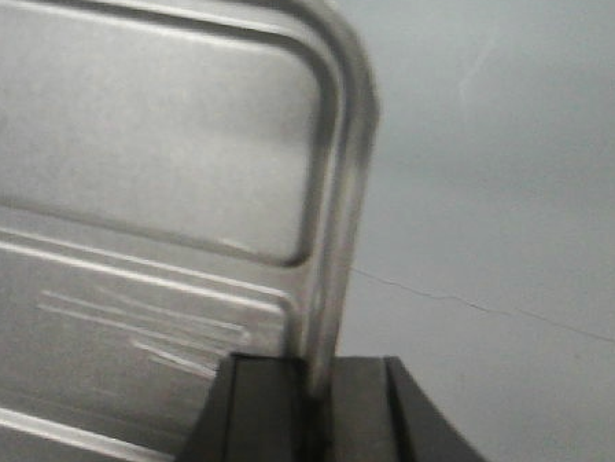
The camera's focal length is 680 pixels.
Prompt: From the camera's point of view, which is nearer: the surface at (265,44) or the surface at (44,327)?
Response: the surface at (265,44)

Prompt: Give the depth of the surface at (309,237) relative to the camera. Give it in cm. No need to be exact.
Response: 11 cm

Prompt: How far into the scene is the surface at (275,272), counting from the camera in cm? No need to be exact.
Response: 11 cm

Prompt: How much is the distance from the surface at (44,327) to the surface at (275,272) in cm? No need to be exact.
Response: 5 cm

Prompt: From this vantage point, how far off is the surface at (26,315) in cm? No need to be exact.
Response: 13 cm

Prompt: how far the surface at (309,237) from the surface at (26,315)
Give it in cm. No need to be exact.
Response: 6 cm

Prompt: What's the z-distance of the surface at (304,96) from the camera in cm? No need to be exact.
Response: 11 cm

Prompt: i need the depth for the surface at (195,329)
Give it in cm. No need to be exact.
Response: 12 cm

